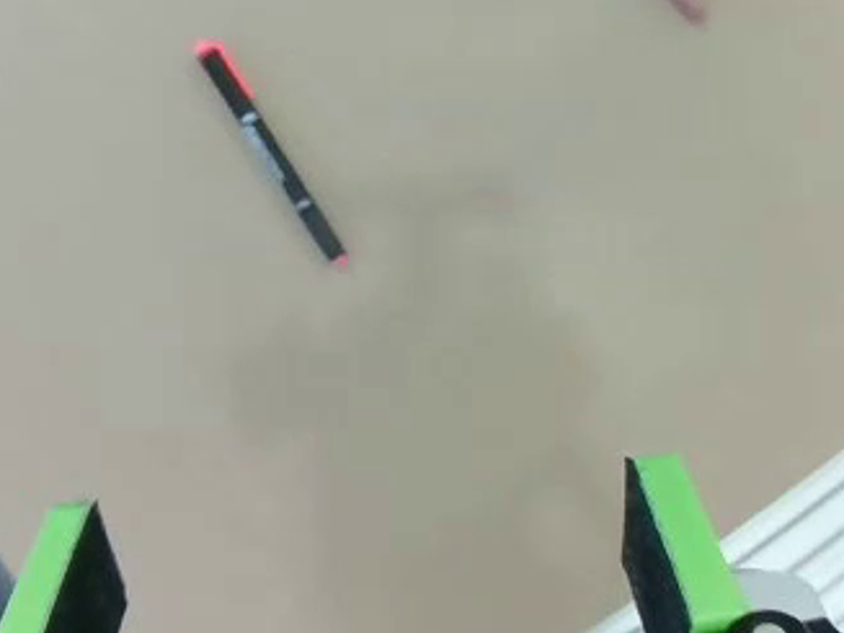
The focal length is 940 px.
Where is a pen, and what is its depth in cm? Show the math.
Position in the image: (207, 52)
Edges: (205, 42), (335, 262)
Span in pixels = sqrt((335 - 205)**2 + (262 - 42)**2) = 256 px
Actual span ~ 13.3 cm
Depth = focal length * actual span / span in pixels = 940 * 13.3 / 256 = 48.8 cm
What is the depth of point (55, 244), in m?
0.495
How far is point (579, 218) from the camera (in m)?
0.463
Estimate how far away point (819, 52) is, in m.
0.448
